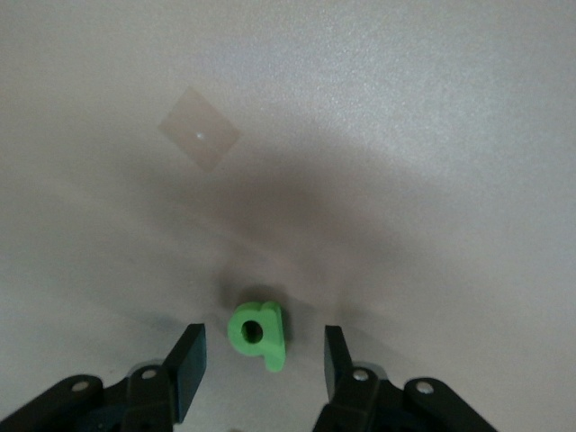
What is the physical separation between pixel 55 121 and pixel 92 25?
4.4 cm

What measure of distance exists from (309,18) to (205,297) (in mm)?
129

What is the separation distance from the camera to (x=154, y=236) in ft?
0.53

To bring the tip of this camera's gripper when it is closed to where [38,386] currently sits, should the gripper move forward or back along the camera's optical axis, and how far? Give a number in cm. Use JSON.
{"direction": "forward", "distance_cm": 2.2}

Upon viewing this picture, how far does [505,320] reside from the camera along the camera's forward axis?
0.15 m

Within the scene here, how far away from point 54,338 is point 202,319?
81 millimetres

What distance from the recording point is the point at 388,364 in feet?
0.54

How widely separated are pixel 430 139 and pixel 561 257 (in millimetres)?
77

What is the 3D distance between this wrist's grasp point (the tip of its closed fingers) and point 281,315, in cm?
1.5

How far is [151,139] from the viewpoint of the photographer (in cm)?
15.1

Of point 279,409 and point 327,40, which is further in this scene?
point 279,409

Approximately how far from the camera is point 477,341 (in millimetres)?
159

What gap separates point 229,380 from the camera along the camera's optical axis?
0.573 ft

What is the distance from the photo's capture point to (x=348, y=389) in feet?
0.35

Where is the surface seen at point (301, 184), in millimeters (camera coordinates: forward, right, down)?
(150, 5, -14)

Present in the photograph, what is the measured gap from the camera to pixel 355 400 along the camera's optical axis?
10.0 cm

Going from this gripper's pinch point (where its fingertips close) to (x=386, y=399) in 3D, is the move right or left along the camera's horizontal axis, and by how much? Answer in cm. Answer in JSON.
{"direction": "right", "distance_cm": 4.1}

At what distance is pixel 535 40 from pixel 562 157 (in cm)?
4.6

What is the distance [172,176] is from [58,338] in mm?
108

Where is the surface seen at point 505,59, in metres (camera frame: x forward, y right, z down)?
(0.132, 0.083, -0.060)

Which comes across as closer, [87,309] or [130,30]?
[130,30]

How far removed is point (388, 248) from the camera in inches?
6.02

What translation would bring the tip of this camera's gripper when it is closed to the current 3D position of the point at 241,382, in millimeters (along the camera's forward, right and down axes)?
(11, -14, 24)

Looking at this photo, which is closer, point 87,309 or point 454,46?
point 454,46

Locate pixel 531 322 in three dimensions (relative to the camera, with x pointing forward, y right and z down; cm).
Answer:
(15.5, 10.8, 4.7)
